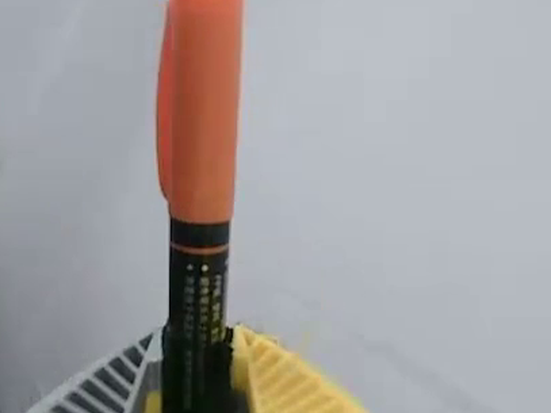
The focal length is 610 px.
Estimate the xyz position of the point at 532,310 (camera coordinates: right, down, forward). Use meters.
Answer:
(0.263, 0.106, 0.670)

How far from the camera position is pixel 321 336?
84.0 cm

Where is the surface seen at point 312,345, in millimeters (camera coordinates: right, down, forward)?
(48, 187, 849)

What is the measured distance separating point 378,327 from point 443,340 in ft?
0.281

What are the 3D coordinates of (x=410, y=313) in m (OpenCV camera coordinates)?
(0.160, 0.126, 0.760)

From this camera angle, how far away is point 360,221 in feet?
2.740

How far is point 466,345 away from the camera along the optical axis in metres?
0.707

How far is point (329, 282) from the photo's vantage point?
0.847m

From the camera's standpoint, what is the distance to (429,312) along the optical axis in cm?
74.4

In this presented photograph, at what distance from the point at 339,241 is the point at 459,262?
0.173 m

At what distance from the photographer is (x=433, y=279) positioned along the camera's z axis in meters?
0.748

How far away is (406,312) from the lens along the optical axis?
763 millimetres

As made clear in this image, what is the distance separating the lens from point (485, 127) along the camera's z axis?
74.5 centimetres

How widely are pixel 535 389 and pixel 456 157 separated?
0.875ft

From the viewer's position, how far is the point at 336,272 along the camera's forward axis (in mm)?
844

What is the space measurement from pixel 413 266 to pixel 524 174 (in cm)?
16.5
